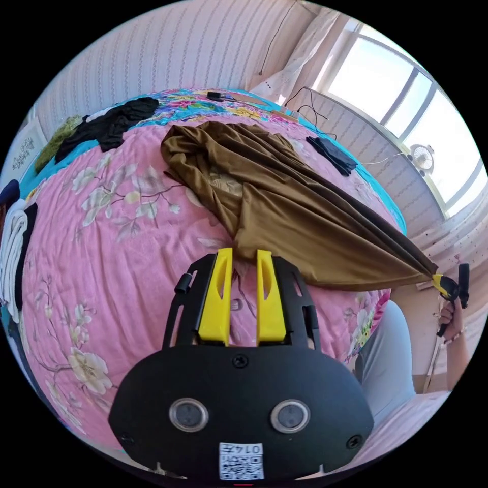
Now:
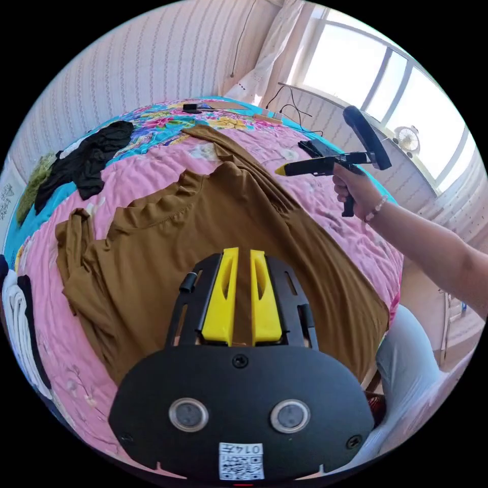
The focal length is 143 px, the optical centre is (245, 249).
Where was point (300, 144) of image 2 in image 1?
[308, 139]
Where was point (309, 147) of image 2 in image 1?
[316, 142]
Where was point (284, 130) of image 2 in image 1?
[298, 128]
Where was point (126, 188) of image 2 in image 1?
[141, 144]
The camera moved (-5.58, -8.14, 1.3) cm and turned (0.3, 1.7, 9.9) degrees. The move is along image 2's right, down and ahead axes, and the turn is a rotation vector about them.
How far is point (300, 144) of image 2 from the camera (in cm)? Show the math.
Same point in image 1: (308, 139)
Lens distortion: too large to triangulate
Depth ≈ 48.5 cm
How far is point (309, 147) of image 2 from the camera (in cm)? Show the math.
Same point in image 1: (316, 142)
Lens distortion: too large to triangulate
Depth ≈ 49.0 cm
